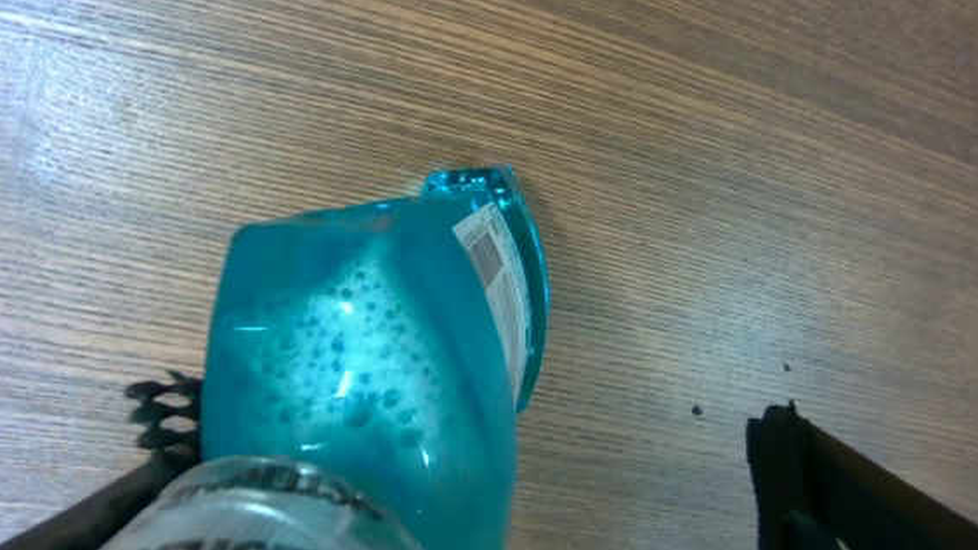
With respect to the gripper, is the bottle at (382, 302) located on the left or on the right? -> Left.
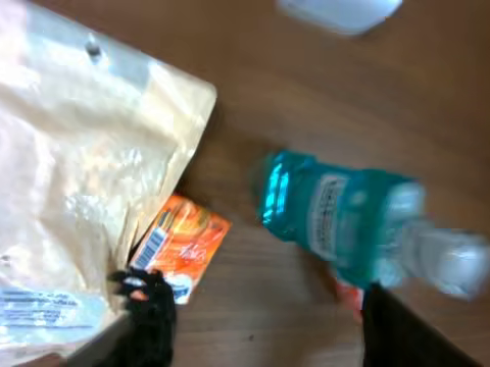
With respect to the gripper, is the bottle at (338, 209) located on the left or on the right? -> Right.
